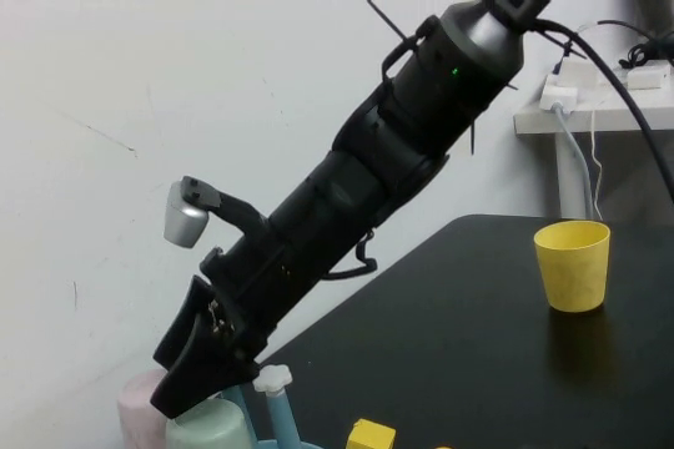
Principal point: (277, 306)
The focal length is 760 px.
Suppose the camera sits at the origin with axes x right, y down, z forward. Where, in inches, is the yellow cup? (12.5, -2.4, 32.4)
